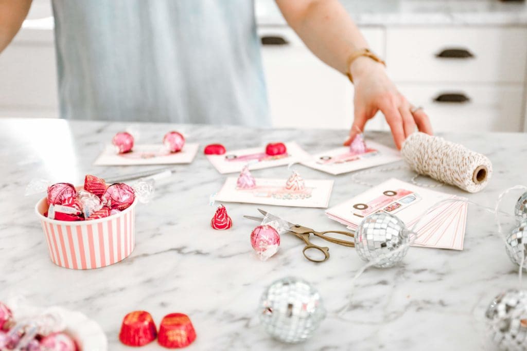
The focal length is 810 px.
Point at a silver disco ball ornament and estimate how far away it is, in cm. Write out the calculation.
Position in the image: (291, 310)
Endpoints: (263, 292), (317, 327)
Span in pixels = sqrt((317 - 263)**2 + (327 - 292)**2) = 64 px
Real span ~ 5.0 cm
Depth = focal length * real span / span in pixels = 810 * 5.0 / 64 = 63.3 cm
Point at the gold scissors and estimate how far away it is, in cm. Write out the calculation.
Position in the image: (308, 234)
Endpoints: (243, 216), (354, 246)
Span in pixels = sqrt((354 - 243)**2 + (246 - 216)**2) = 115 px
Real span ~ 11.0 cm
Depth = focal length * real span / span in pixels = 810 * 11.0 / 115 = 77.5 cm
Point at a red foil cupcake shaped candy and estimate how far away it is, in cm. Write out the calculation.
Position in the image: (137, 329)
Endpoints: (121, 341), (152, 319)
Span in pixels = sqrt((152 - 121)**2 + (341 - 319)**2) = 38 px
Real span ~ 3.0 cm
Depth = focal length * real span / span in pixels = 810 * 3.0 / 38 = 63.9 cm
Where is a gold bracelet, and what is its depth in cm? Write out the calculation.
Position in the image: (358, 55)
Endpoints: (346, 66), (374, 54)
Span in pixels = sqrt((374 - 346)**2 + (66 - 54)**2) = 30 px
Real span ~ 4.3 cm
Depth = focal length * real span / span in pixels = 810 * 4.3 / 30 = 116.1 cm
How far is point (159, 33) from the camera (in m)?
1.212
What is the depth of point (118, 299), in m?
0.688
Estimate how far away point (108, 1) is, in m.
1.191
